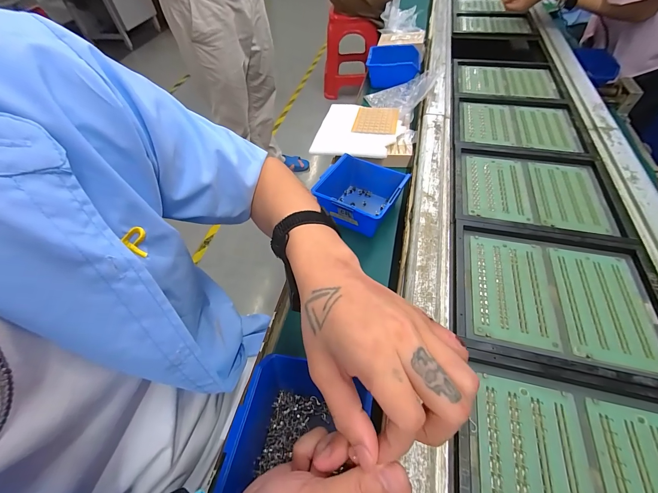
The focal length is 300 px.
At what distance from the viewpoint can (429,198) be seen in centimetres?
43.5

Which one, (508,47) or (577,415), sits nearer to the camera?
(577,415)

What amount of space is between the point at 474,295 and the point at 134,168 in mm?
358

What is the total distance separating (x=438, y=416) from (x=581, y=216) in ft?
1.333

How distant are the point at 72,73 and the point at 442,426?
293 millimetres

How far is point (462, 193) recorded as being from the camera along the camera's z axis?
1.454 ft

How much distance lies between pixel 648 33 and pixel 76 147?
3.890 feet

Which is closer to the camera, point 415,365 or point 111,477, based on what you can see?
point 415,365

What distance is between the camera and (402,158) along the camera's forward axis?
1.854 feet

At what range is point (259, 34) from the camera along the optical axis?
109.5 centimetres

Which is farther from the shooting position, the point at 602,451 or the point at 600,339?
the point at 600,339

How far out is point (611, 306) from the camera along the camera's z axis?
1.101 ft

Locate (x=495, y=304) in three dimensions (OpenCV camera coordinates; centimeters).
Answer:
(18.9, 6.6, 34.1)

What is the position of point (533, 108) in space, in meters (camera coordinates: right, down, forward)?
(0.398, -0.269, 0.583)

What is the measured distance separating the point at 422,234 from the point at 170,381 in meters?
0.322

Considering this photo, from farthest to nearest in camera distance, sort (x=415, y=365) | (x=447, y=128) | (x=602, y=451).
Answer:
(x=447, y=128) → (x=602, y=451) → (x=415, y=365)

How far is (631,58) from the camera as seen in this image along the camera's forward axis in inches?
31.00

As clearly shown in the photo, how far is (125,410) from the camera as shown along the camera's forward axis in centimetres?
27.1

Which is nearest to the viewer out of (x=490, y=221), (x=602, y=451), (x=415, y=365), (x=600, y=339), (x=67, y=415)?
(x=415, y=365)

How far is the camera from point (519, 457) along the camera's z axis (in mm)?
254

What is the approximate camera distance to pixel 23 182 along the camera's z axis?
0.513 ft

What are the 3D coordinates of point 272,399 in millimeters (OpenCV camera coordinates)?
(-64, 172, 336)

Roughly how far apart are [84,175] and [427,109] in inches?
22.51
